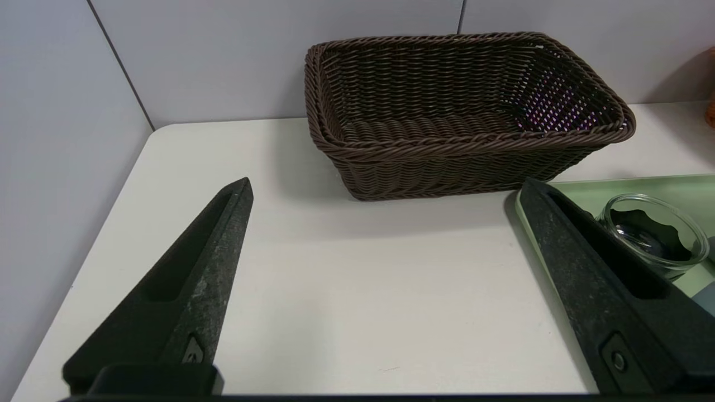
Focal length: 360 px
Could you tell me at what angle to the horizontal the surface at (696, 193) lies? 0°
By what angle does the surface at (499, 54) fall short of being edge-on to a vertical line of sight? 1°
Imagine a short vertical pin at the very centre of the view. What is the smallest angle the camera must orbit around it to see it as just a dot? 42°
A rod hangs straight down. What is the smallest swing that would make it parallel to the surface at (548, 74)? 11°
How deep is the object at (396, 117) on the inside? 94 mm
